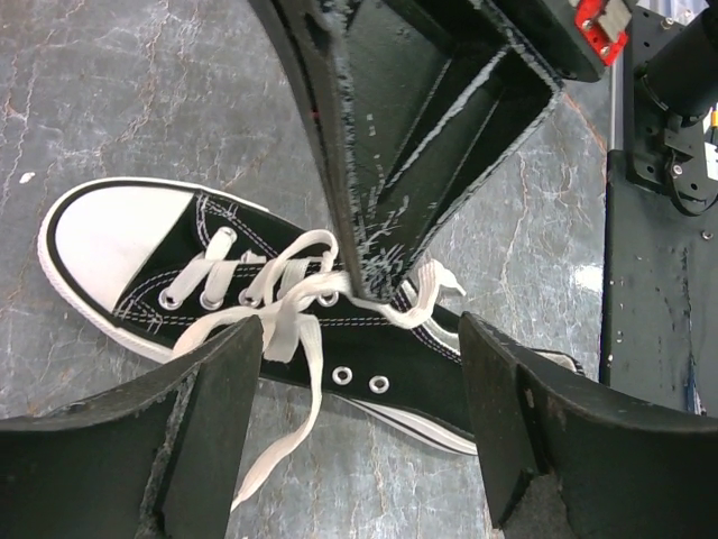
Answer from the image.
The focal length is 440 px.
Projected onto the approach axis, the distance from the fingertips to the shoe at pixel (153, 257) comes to 4.6 centimeters.
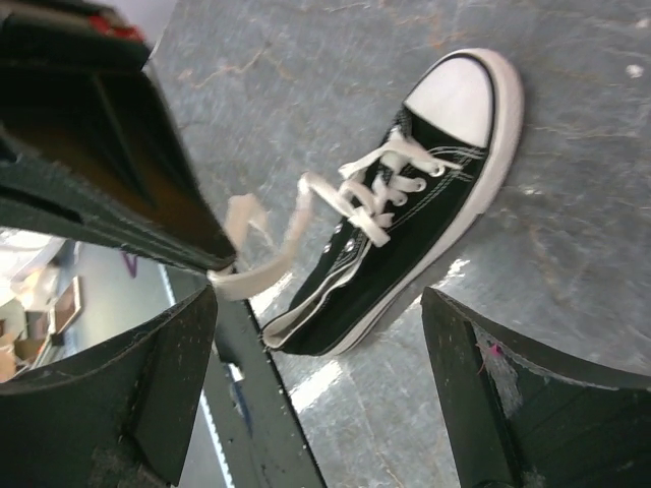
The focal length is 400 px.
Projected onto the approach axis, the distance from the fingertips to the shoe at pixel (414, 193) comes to 12.0 centimeters.
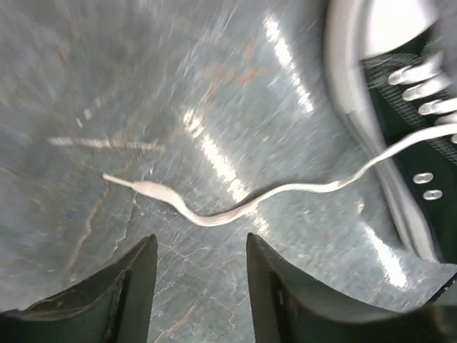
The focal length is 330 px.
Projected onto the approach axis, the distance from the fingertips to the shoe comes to 11.9 centimeters.
